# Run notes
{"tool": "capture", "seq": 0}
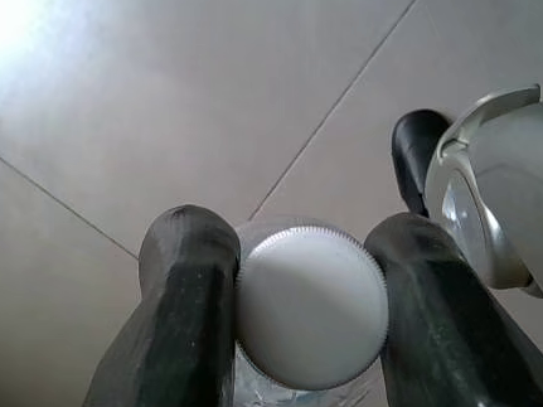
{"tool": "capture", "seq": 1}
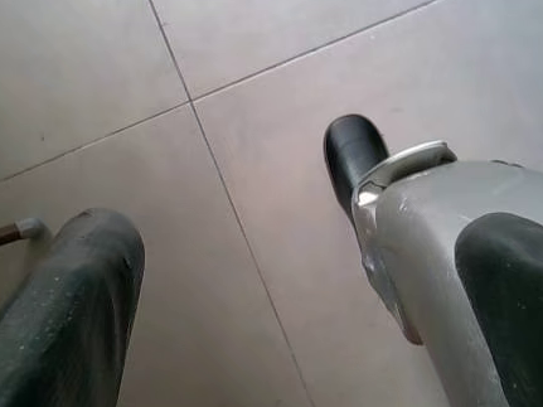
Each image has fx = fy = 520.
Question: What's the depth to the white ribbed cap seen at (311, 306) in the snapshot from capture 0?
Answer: The white ribbed cap seen at (311, 306) in the snapshot from capture 0 sits about 82 mm away.

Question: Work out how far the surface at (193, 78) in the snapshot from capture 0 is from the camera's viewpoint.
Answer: About 609 mm.

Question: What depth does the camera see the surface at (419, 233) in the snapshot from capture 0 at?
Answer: Somewhere near 87 mm.

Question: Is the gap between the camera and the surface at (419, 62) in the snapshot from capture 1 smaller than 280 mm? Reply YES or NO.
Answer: NO

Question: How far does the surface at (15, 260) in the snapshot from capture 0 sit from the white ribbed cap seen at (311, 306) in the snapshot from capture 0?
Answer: Roughly 736 mm.

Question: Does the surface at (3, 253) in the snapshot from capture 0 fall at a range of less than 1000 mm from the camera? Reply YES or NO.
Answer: YES

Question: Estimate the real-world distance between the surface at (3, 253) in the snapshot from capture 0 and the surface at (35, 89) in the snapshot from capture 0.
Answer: roughly 240 mm

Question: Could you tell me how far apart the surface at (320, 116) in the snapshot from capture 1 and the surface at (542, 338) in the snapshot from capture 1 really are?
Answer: Close to 564 mm.

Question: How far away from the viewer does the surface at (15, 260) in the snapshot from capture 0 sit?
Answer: It's roughly 717 mm from the lens.

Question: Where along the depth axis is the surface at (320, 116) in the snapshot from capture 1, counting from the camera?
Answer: It's about 621 mm away.

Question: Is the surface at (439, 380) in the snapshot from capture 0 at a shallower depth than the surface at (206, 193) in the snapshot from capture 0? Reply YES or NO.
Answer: YES

